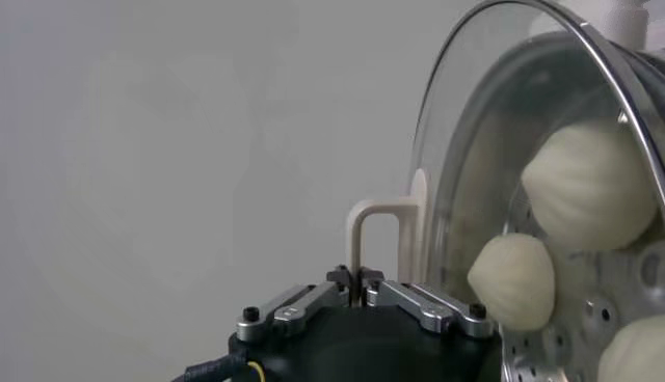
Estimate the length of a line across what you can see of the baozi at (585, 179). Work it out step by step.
True span ~ 7.3 cm
Endpoints: (567, 127), (611, 249)
Span in the image = sqrt((611 - 567)**2 + (249 - 127)**2) = 130 px
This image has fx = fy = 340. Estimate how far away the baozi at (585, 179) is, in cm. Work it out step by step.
Depth = focal length * true span / span in the image = 340 * 7.3 / 130 = 19.1 cm
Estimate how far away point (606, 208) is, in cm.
17.7
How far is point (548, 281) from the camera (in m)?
0.243
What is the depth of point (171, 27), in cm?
53.7
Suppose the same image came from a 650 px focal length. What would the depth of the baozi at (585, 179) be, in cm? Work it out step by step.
Depth = focal length * true span / span in the image = 650 * 7.3 / 130 = 36.5 cm
